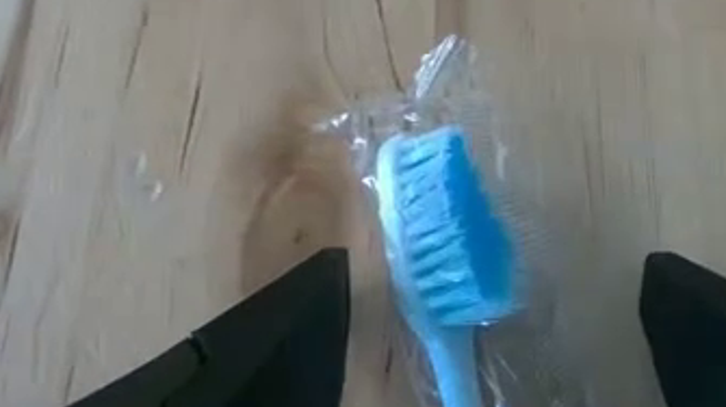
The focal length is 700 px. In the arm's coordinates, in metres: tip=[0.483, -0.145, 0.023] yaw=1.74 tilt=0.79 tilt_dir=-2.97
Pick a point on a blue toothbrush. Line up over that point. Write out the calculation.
Blue toothbrush: at (447, 245)
Going straight down, the gripper lands at: (498, 295)
Error right in the image ≈ -0.008 m
Error up in the image ≈ 0.004 m
Image right, in the arm's axes = (cos(yaw), sin(yaw)) = (cos(1.74), sin(1.74)) = (-0.168, 0.986)
Image up, in the arm's axes = (-sin(yaw), cos(yaw)) = (-0.986, -0.168)
Move = error right × image right + error up × image up = -0.008 × (-0.168, 0.986) + 0.004 × (-0.986, -0.168) = (-0.003, -0.009) m
New position = tip + move = (0.483, -0.145) + (-0.003, -0.009) = (0.480, -0.154) m
Distance to move = √((-0.003)² + (-0.009)²) = 0.009 m
Lined up already (within 0.02 m)? 0.009 < 0.02, so yes
